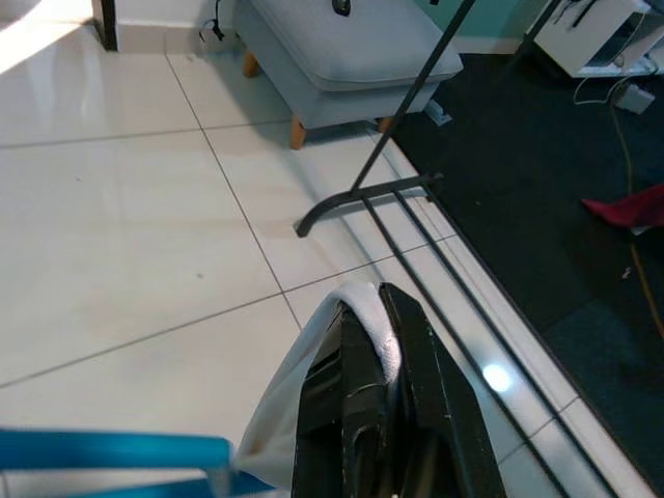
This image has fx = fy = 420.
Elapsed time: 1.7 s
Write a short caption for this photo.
Gripper holding a white cloth
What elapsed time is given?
The elapsed time given is 1.7 s.
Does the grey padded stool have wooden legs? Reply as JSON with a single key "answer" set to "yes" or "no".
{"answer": "yes"}
What is the depth value of the cloth at 363,310 (millimetres)? Reply in plain English.
Somewhere near 84 mm.
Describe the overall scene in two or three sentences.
A black gripper holds a white cloth above a floor of glossy pale tiles. A dark metal stand sits nearby, with a grey padded stool on wooden legs behind it. To the right is a dark floor area with a red item and a white piece of furniture.
Is the camera more than 600 mm away from the point at 61,162?
yes
